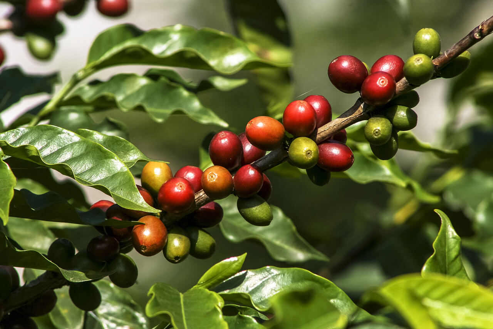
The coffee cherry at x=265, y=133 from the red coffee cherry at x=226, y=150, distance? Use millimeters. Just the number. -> 19
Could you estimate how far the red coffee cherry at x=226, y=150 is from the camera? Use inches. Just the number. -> 11.6
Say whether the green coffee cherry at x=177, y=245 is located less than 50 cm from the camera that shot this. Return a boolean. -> true
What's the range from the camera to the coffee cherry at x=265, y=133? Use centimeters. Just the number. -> 28.4
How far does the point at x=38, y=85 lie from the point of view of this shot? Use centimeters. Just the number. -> 43.2
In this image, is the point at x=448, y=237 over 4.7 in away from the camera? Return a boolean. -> true
